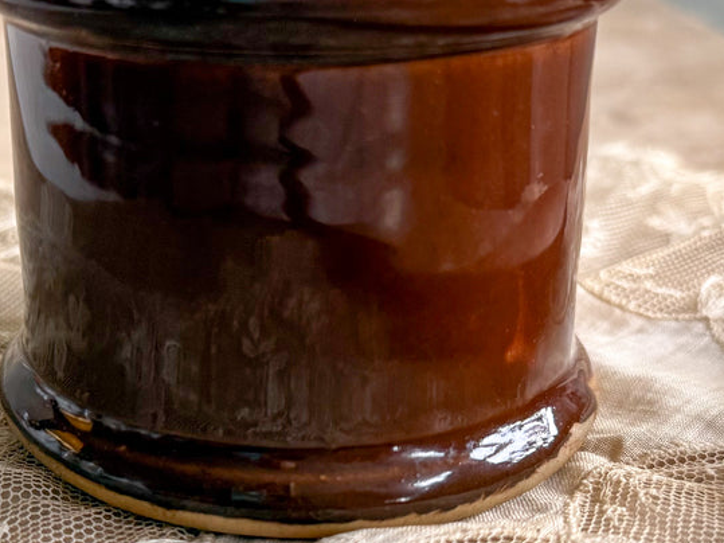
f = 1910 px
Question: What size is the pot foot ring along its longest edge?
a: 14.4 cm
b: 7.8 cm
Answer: b

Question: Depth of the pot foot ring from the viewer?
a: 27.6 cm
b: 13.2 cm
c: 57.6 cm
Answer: a

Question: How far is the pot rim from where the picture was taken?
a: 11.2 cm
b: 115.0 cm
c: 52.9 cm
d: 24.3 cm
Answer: d

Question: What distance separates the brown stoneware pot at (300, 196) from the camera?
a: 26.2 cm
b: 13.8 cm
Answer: a

